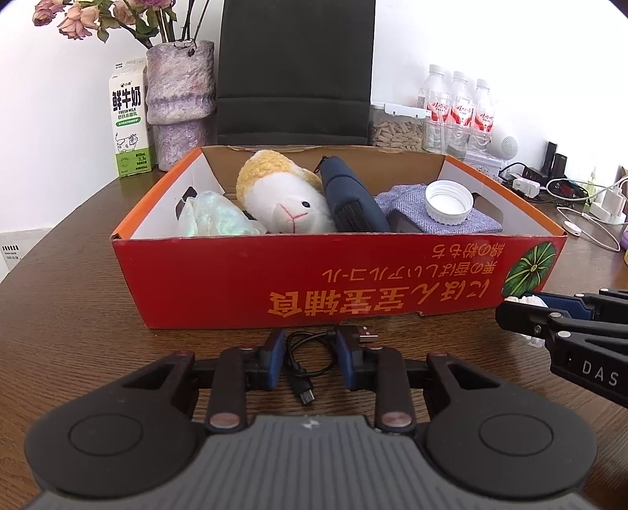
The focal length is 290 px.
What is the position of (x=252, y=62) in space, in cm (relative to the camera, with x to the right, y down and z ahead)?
(-9.6, -32.4, 38.7)

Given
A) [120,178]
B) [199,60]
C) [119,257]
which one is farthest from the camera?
[120,178]

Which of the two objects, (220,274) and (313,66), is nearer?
(220,274)

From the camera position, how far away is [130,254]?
137 millimetres

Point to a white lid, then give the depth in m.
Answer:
(450, 202), 0.218 m

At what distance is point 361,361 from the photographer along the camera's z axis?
10.1 cm

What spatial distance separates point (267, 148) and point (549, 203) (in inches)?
23.58

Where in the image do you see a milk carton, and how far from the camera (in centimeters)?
[130,118], 42.1 centimeters

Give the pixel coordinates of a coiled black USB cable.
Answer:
(310,365)

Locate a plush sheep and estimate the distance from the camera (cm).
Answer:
(287, 200), 20.1 cm

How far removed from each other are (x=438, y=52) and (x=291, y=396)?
0.666 m

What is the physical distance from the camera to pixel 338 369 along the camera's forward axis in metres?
0.160

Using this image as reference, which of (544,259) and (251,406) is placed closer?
(251,406)

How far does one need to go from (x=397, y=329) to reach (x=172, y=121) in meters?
0.466

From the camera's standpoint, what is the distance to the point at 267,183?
22.3 centimetres

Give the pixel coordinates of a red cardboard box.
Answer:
(275, 275)

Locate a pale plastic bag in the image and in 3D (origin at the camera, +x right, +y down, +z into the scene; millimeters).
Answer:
(212, 216), at (-57, -27, 161)

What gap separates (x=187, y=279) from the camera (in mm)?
150

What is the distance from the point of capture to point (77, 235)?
28.1 cm

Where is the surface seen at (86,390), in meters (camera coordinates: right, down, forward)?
(-0.138, 0.078, 0.127)

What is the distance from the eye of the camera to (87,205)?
360 mm

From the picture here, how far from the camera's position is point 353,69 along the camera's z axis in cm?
39.4

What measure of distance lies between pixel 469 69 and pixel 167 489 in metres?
0.746
